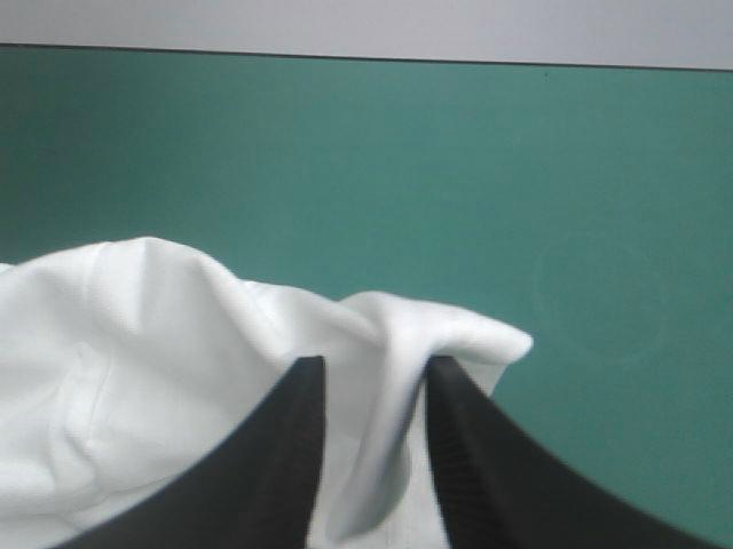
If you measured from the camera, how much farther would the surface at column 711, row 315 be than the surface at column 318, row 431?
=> 15.3 centimeters behind.
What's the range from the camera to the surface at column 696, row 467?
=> Roughly 23.1 centimeters from the viewpoint.
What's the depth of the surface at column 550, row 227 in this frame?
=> Estimated at 27.2 centimeters.
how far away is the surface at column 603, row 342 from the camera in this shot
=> The depth is 24.9 centimeters.
